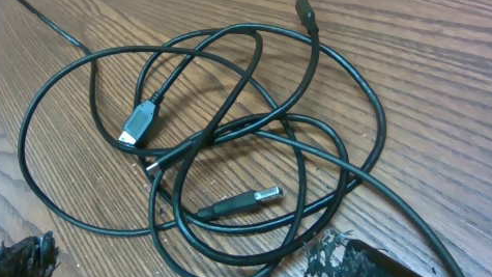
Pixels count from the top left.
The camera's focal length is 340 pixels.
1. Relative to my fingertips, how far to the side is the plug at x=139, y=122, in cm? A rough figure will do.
4 centimetres to the left
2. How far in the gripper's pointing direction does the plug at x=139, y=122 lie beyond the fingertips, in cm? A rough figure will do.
14 centimetres
